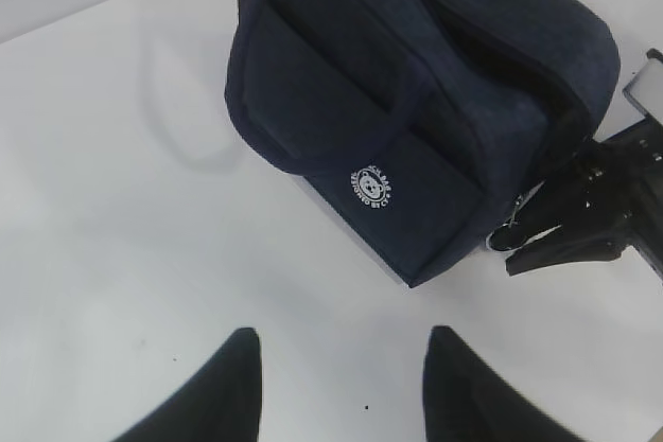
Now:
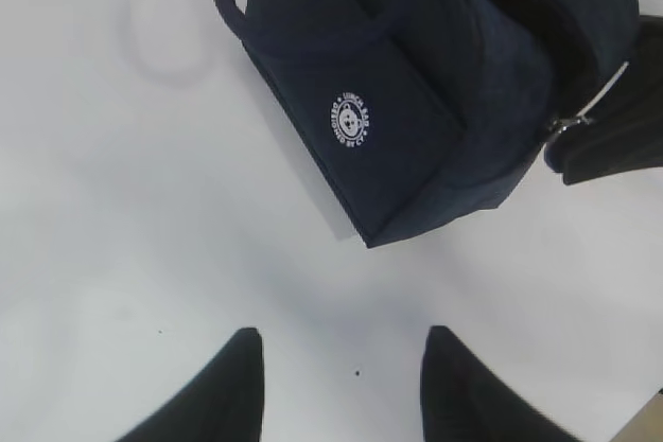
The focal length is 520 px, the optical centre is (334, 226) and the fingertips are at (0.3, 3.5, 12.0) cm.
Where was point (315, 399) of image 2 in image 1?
[322, 427]
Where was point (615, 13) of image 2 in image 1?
[599, 65]
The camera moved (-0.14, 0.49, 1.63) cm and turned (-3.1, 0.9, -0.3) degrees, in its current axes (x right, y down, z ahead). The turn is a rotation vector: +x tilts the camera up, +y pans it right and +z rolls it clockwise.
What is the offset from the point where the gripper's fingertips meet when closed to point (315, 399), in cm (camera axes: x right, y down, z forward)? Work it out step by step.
Match in image 1: (322, 427)
Lens distortion: small
With the camera's turn undone = (322, 427) rotated by (3.1, -0.9, 0.3) degrees = (313, 395)
Shift in y = 395 - 399 = -4 px, too small to triangulate
Depth ~ 34.0 cm
Right of the camera = (x - centre x) * depth / focal length = (315 - 334) * 34.0 / 520 = -1.2 cm
Down from the camera = (y - centre y) * depth / focal length = (399 - 226) * 34.0 / 520 = 11.3 cm
Offset = (right, down, depth) - fingertips = (-1.2, 11.3, 34.0) - (0.3, 3.5, 12.0) = (-1.5, 7.8, 22.0) cm
If I closed now, would that point be between the fingertips? no
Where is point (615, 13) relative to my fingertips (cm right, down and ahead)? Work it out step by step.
Match in image 1: (599, 65)
Lens distortion: small
With the camera's turn undone = (599, 65) rotated by (3.1, -0.9, 0.3) degrees = (594, 36)
Shift in y = 36 - 13 = 23 px
Pixels from centre = 36 - 226 = -190 px
Depth = (focal length * move down - pixels from centre * move ahead) / shift = (520 * 0.49 - (-190) * 1.63) / 23 = (254.8 - (-309.7)) / 23 = 564.5 / 23 = 24.5 cm
Right of the camera = (x - centre x) * depth / focal length = (615 - 334) * 24.5 / 520 = 13.2 cm
Down from the camera = (y - centre y) * depth / focal length = (13 - 226) * 24.5 / 520 = -10.0 cm
Offset = (right, down, depth) - fingertips = (13.2, -10.0, 24.5) - (0.3, 3.5, 12.0) = (12.9, -13.5, 12.5) cm
If I closed now, would that point be between the fingertips? no
